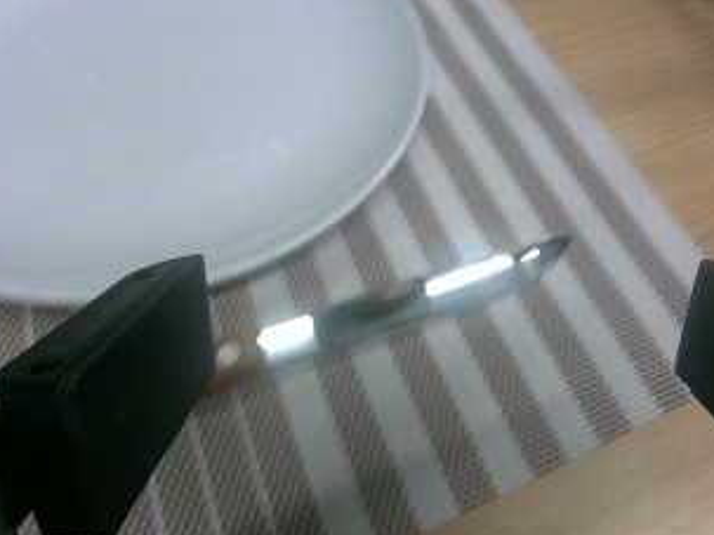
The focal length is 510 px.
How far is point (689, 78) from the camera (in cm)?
22.6
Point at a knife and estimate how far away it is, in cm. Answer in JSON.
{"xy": [448, 291], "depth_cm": 16.4}
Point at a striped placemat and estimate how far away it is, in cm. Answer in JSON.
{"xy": [345, 453], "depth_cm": 13.7}
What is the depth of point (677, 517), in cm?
13.6
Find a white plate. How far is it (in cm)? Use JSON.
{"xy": [149, 121], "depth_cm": 18.6}
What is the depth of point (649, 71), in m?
0.227
